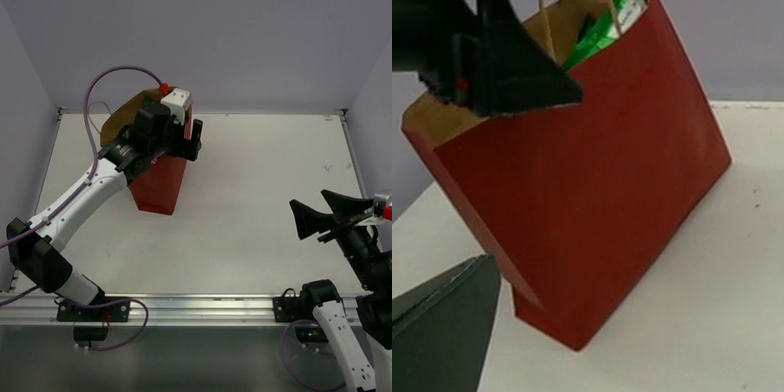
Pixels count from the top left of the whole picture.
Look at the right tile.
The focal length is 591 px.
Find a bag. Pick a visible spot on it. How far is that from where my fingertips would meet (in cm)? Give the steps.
Where the fingertips would meet: pixel (666, 255), depth ~ 14.9 cm
Bag: pixel (587, 177), depth ~ 56.3 cm
Forward = object depth - fingertip depth = 56.3 - 14.9 = 41.4 cm
Right of the fingertips ~ -7.9 cm
Down from the fingertips ~ -2.5 cm
Distance = sqrt(forward**2 + right**2 + down**2) = sqrt(41.4**2 + (-7.9)**2 + (-2.5)**2) = 42.2 cm
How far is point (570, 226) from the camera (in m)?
0.564
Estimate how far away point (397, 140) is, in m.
0.942
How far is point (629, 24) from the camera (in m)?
0.561
